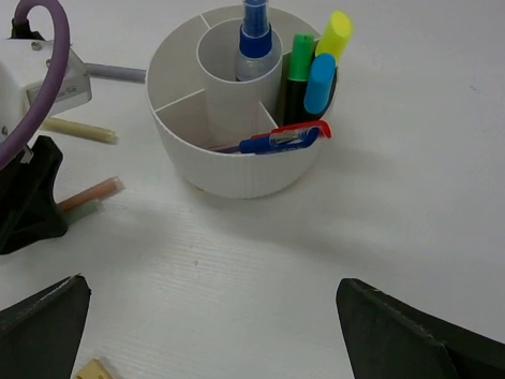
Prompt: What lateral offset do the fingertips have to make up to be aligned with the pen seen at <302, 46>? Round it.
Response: 7 cm right

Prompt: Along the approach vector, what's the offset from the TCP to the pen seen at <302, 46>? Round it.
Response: 22 cm

